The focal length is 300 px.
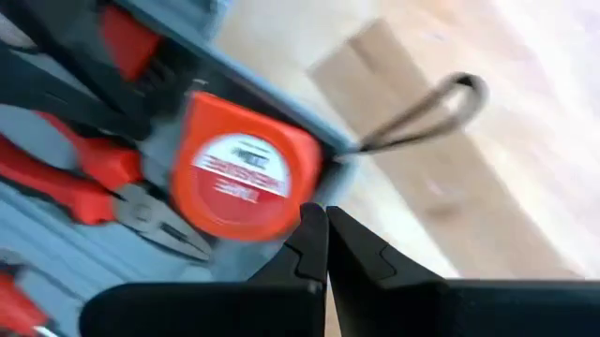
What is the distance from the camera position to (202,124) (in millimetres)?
125

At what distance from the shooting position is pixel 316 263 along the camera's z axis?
6.5 centimetres

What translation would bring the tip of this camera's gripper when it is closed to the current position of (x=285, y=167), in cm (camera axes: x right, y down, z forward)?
(-1.7, -2.0, 1.7)

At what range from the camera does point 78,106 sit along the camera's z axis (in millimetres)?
115

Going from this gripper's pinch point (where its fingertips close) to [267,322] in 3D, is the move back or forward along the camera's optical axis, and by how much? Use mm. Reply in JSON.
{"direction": "back", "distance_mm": 74}

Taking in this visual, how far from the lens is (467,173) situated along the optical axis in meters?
0.15

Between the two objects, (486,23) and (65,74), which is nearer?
(65,74)

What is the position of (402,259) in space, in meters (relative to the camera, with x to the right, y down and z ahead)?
(0.022, 0.020, 0.067)

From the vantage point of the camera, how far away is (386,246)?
2.92 inches

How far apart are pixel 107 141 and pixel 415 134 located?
15.3cm

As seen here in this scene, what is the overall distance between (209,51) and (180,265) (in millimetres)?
111

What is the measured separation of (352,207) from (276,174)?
50 mm

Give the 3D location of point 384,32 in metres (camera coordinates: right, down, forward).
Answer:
(0.040, -0.066, 0.146)

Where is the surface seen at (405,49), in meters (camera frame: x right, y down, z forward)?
(0.049, -0.058, 0.145)

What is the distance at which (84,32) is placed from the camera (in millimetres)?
107

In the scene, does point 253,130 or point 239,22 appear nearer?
point 253,130

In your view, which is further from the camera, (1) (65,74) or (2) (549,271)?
(2) (549,271)

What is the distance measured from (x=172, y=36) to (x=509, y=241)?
193mm

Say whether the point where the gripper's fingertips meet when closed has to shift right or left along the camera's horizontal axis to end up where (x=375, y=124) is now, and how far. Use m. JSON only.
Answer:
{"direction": "right", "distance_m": 0.026}

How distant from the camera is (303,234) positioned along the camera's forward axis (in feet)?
0.26

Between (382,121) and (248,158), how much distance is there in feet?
0.23

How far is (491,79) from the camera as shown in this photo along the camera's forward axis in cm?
14.3

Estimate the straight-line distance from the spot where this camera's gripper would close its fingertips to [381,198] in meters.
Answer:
0.05

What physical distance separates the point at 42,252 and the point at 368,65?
0.655 ft

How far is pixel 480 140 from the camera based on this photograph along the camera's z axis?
14.7 centimetres
